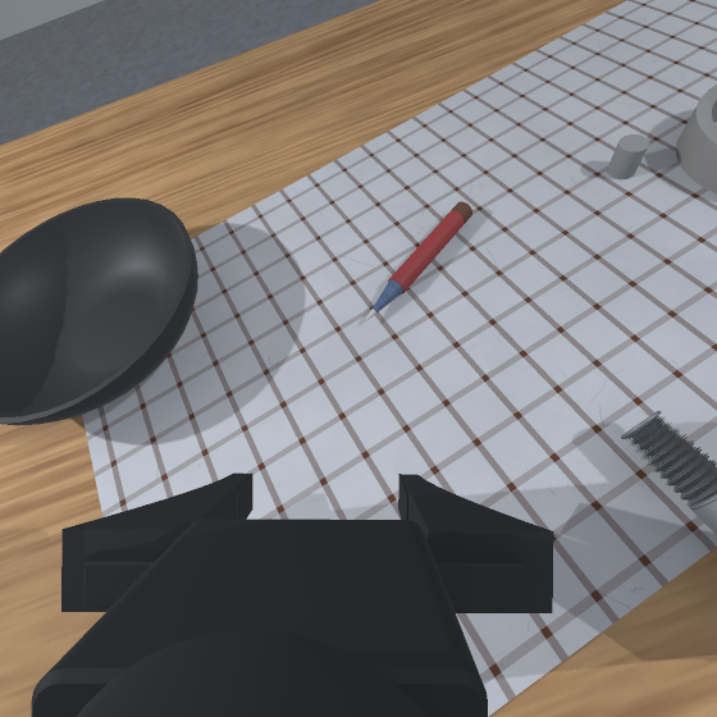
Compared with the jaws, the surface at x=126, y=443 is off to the left.
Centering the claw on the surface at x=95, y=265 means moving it 7.1 inches to the left and 4.6 inches up.
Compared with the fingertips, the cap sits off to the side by 7.0 inches to the right.
